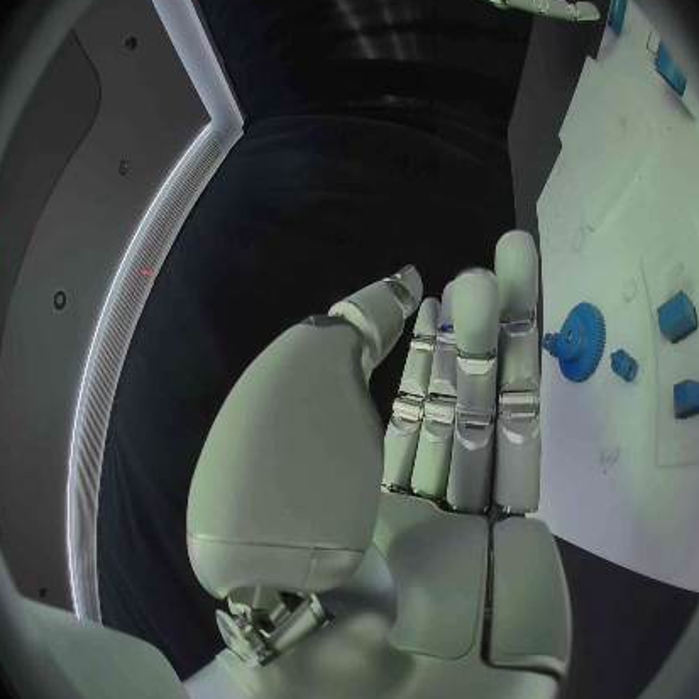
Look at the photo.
Need depth of the surface at (x=423, y=202) from the camera.
In camera coordinates, the surface at (x=423, y=202) has a depth of 0.714 m.
What distance is there between the surface at (x=432, y=207) and the surface at (x=559, y=312)?
The actual distance between the surface at (x=432, y=207) and the surface at (x=559, y=312) is close to 0.618 m.
Which has the lower depth value, the surface at (x=193, y=300) or the surface at (x=559, y=312)?
In the depth comparison of the surface at (x=193, y=300) and the surface at (x=559, y=312), the closer one is the surface at (x=559, y=312).
Now find how far the surface at (x=214, y=214) is from the surface at (x=193, y=300).
The straight-line distance between the surface at (x=193, y=300) and the surface at (x=214, y=214) is 0.452 m.
Length of the straight line joining the surface at (x=429, y=231) and the surface at (x=423, y=202)?
The distance from the surface at (x=429, y=231) to the surface at (x=423, y=202) is 0.108 m.
In this picture, how far from the camera is the surface at (x=429, y=231)?
In camera coordinates, the surface at (x=429, y=231) has a depth of 0.682 m.
What's the depth to the surface at (x=214, y=214)?
The surface at (x=214, y=214) lies at roughly 1.105 m from the camera.
